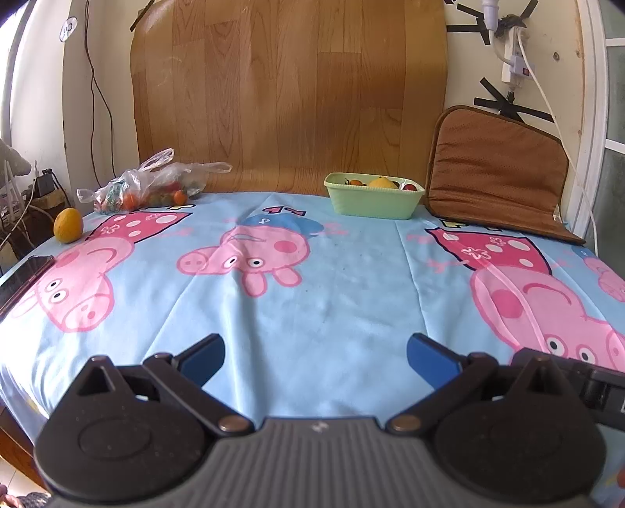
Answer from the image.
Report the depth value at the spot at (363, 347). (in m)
About 0.218 meters
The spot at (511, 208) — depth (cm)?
About 55.3 centimeters
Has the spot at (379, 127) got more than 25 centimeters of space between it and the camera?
Yes
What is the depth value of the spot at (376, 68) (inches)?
About 18.8 inches
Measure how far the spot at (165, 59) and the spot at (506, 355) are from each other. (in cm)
About 84.6 centimeters
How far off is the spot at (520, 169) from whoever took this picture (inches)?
About 20.7 inches
